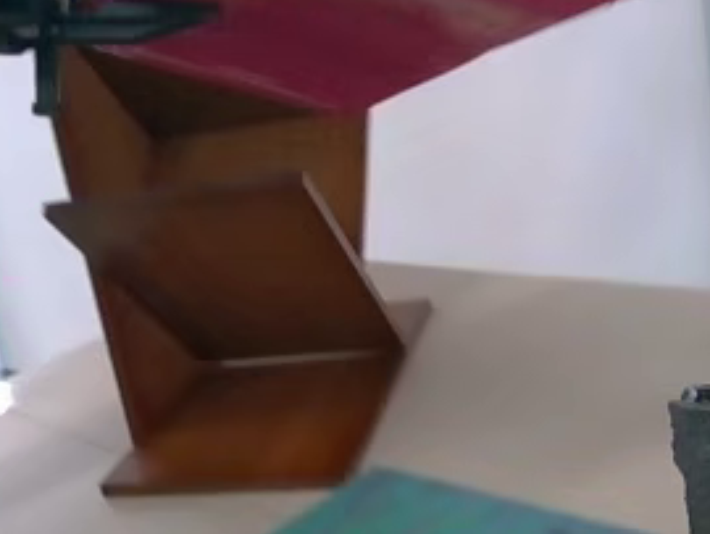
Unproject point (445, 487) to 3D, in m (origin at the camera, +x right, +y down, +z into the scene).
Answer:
(0.043, 0.107, 0.510)

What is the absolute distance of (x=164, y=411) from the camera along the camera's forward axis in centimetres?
71.9

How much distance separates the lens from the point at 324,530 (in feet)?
1.622

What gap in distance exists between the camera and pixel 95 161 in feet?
2.278

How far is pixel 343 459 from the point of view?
607 millimetres

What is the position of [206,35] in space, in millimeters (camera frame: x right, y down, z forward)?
(-63, -98, 439)

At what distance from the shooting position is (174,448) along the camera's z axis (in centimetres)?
66.0

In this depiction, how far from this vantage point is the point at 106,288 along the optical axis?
67.7 cm

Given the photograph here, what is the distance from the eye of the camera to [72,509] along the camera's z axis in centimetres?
62.5

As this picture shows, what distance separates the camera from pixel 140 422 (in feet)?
2.257

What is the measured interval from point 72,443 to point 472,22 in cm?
45.5
